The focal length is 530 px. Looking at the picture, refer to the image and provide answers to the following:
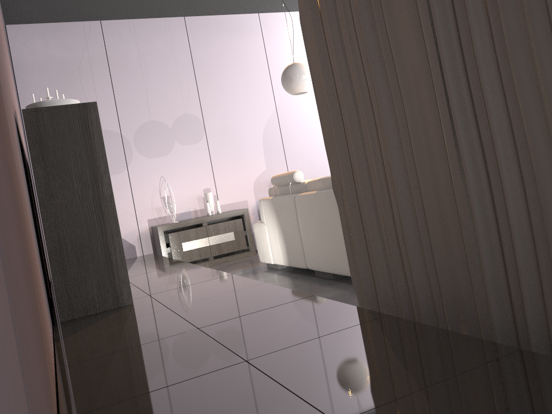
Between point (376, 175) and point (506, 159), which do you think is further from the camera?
point (376, 175)

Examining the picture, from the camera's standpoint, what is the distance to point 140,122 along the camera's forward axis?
6116 millimetres

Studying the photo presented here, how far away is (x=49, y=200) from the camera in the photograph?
2625 mm

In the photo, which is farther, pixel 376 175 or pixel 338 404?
pixel 376 175

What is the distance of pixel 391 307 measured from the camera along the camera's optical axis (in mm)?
1988

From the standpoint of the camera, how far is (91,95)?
591 centimetres

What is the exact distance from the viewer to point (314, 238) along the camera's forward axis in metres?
4.00

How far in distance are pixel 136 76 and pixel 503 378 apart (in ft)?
18.8

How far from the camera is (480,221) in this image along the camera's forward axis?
1.49 m

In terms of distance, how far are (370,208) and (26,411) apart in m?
1.53

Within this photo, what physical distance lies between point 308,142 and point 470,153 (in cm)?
555

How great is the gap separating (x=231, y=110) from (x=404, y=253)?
5.03 meters

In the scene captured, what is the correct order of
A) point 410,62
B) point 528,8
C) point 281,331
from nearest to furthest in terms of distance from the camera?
point 528,8 < point 410,62 < point 281,331

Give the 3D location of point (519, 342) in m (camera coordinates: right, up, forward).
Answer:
(0.66, -0.37, 1.47)

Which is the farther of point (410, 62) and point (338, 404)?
point (410, 62)

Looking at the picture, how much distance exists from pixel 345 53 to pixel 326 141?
37 centimetres

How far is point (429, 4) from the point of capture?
1.51 metres

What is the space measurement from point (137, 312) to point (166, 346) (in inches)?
29.2

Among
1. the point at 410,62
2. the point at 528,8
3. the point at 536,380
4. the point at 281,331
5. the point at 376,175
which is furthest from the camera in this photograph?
the point at 376,175

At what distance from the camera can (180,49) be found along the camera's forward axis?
633 cm

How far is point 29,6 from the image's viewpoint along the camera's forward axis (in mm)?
5219

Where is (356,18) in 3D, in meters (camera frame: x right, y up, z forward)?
(0.28, 0.66, 1.81)

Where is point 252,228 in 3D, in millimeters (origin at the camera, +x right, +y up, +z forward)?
(-292, -266, 6633)
